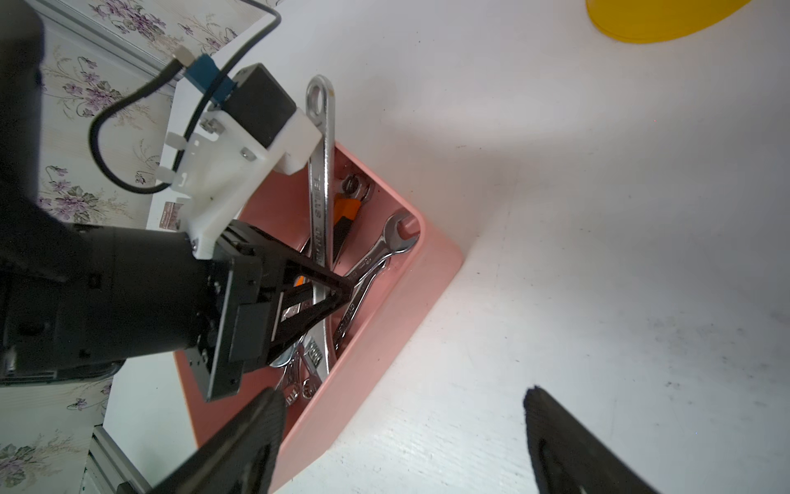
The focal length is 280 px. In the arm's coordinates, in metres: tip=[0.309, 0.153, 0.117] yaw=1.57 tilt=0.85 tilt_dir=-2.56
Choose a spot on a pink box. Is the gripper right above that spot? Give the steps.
Pink box: at (384, 342)
Where the gripper would land: (484, 359)
Gap right in the picture ≈ -0.056 m
Gap up in the picture ≈ 0.010 m
Picture right, in the arm's axes = (cos(yaw), sin(yaw)) = (cos(1.57), sin(1.57)) = (0.001, 1.000)
Picture up, in the arm's axes = (-sin(yaw), cos(yaw)) = (-1.000, 0.001)
Move = gap right * picture right + gap up * picture up = -0.056 * (0.001, 1.000) + 0.010 * (-1.000, 0.001) = (-0.010, -0.056) m
New position = tip + move = (0.309, 0.153) + (-0.010, -0.056) = (0.299, 0.097) m
Length of the move = sqrt((-0.010)^2 + (-0.056)^2) = 0.057 m
Lined up (within 0.02 m)? 0.057 >= 0.02, so no
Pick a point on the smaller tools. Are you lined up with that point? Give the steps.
Smaller tools: at (375, 261)
Where the gripper would land: (484, 359)
Gap right in the picture ≈ -0.087 m
Gap up in the picture ≈ 0.069 m
Picture right, in the arm's axes = (cos(yaw), sin(yaw)) = (cos(1.57), sin(1.57)) = (0.001, 1.000)
Picture up, in the arm's axes = (-sin(yaw), cos(yaw)) = (-1.000, 0.001)
Move = gap right * picture right + gap up * picture up = -0.087 * (0.001, 1.000) + 0.069 * (-1.000, 0.001) = (-0.069, -0.087) m
New position = tip + move = (0.309, 0.153) + (-0.069, -0.087) = (0.240, 0.066) m
Length of the move = sqrt((-0.069)^2 + (-0.087)^2) = 0.111 m
Lined up (within 0.02 m)? 0.111 >= 0.02, so no
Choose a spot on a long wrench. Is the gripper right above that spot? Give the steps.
Long wrench: at (321, 180)
Where the gripper would land: (484, 359)
Gap right in the picture ≈ -0.080 m
Gap up in the picture ≈ 0.109 m
Picture right, in the arm's axes = (cos(yaw), sin(yaw)) = (cos(1.57), sin(1.57)) = (0.001, 1.000)
Picture up, in the arm's axes = (-sin(yaw), cos(yaw)) = (-1.000, 0.001)
Move = gap right * picture right + gap up * picture up = -0.080 * (0.001, 1.000) + 0.109 * (-1.000, 0.001) = (-0.109, -0.080) m
New position = tip + move = (0.309, 0.153) + (-0.109, -0.080) = (0.200, 0.073) m
Length of the move = sqrt((-0.109)^2 + (-0.080)^2) = 0.135 m
Lined up (within 0.02 m)? 0.135 >= 0.02, so no
